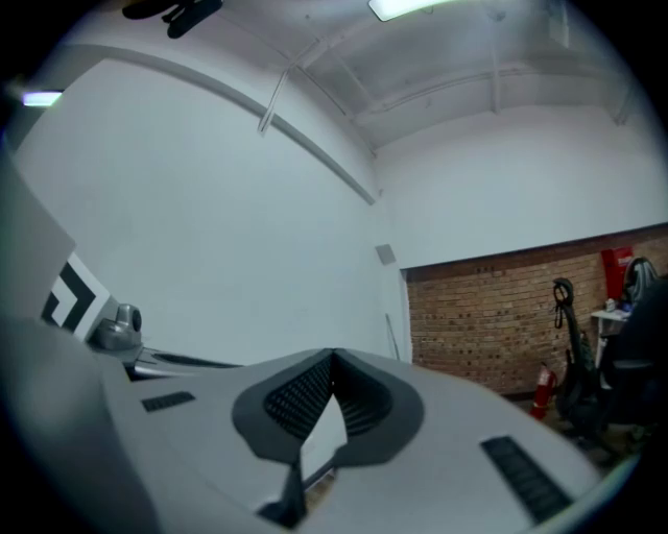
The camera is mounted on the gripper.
Q1. How far away from the viewer does the spot at pixel (251, 273) sit?
A1. 21.4 inches

Q2. Any idea how far the spot at pixel (407, 141) is from the spot at pixel (251, 273)?
A2. 87.7 inches

Q3. Which is nearest the camera out of the spot at pixel (213, 195) and the spot at pixel (436, 181)?
A3. the spot at pixel (213, 195)

Q4. Who's farther from the camera here, the spot at pixel (336, 177) or the spot at pixel (269, 278)?
A4. the spot at pixel (336, 177)

